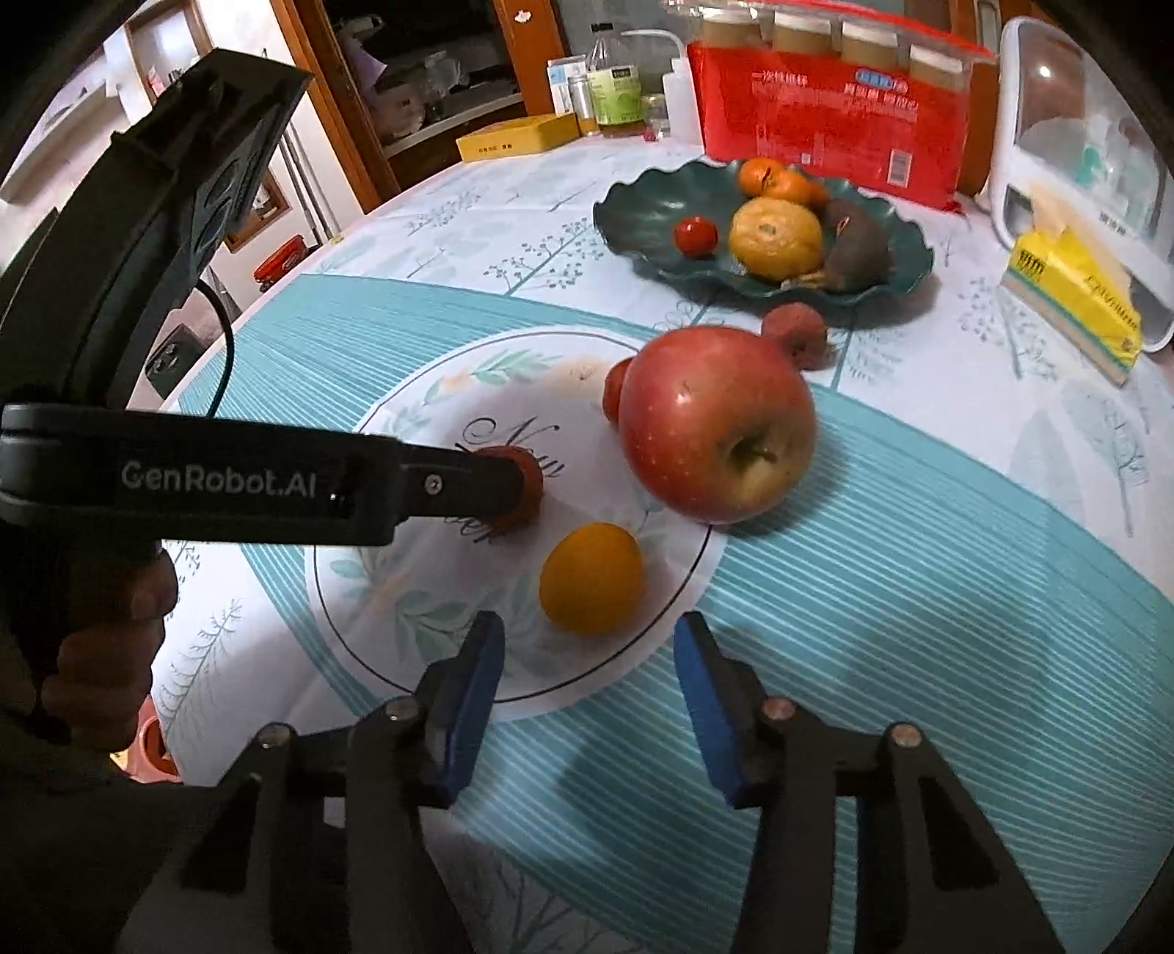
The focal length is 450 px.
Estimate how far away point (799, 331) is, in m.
0.172
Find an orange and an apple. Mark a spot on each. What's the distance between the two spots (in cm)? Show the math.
Orange: pixel (593, 577), depth ≈ 12.9 cm
Apple: pixel (715, 405), depth ≈ 11.4 cm
Difference across the image ≈ 5.7 cm
Depth difference = 12.9 - 11.4 = 1.5 cm
Straight-line distance = sqrt(difference across the image^2 + depth difference^2) = sqrt(5.7^2 + 1.5^2) = 5.9 cm
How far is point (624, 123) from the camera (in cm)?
46.4
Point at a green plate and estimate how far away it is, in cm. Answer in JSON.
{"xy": [637, 213], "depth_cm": 28.1}
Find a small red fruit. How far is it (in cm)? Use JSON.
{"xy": [695, 233], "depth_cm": 23.1}
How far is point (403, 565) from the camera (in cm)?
17.5
